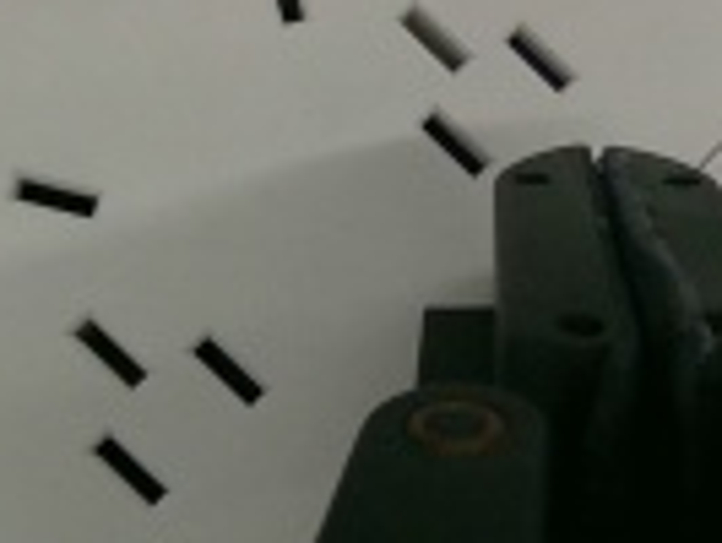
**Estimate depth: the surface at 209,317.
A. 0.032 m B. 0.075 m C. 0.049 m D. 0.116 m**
D.

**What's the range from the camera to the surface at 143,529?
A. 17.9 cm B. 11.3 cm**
B.

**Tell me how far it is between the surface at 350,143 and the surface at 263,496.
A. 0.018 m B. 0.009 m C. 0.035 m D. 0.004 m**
C.

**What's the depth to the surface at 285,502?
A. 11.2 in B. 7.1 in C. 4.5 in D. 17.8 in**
C.

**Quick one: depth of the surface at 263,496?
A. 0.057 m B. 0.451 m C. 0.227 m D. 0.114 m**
D.

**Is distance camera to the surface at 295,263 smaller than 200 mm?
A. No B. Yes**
B.

